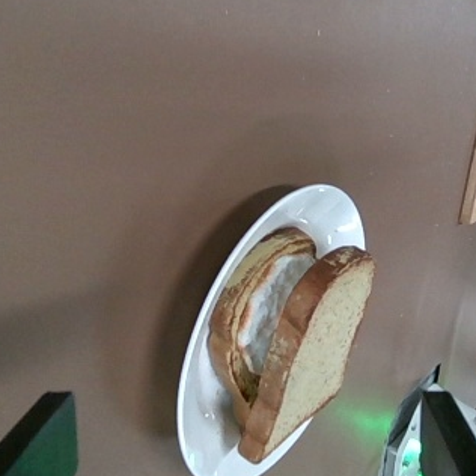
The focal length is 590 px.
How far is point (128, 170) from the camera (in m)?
0.299
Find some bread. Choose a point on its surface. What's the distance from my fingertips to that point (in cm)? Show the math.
Where the fingertips would meet: pixel (250, 403), depth ≈ 16.4 cm
Bread: pixel (303, 375), depth ≈ 38.4 cm
Ahead = object depth - fingertip depth = 38.4 - 16.4 = 22.0 cm
Right of the fingertips ≈ 2.1 cm
Down from the fingertips ≈ 6.5 cm
Total distance = sqrt(ahead^2 + right^2 + down^2) = sqrt(22.0^2 + 2.1^2 + 6.5^2) = 23.0 cm
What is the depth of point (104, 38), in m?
0.268
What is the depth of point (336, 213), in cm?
44.4
